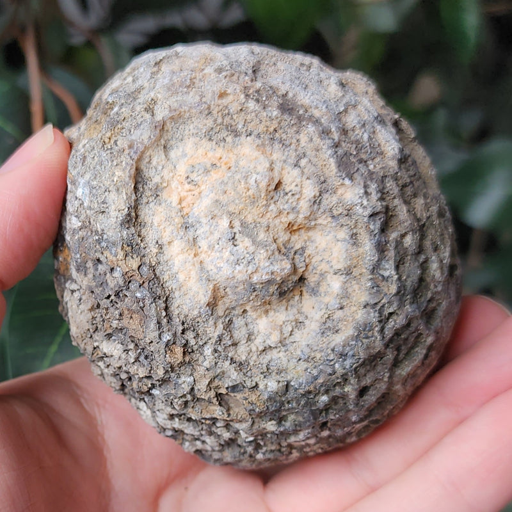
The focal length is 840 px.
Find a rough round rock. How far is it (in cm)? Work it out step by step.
Location: (254, 252)
Edges: (142, 57), (360, 434)
Size in the image = sqrt((360 - 142)^2 + (434 - 57)^2) = 435 px
Actual size ≈ 8.8 cm
Depth = focal length * actual size / size in the image = 840 * 8.8 / 435 = 17.0 cm
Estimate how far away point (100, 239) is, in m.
0.17
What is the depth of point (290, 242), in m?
0.17
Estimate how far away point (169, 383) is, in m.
0.17
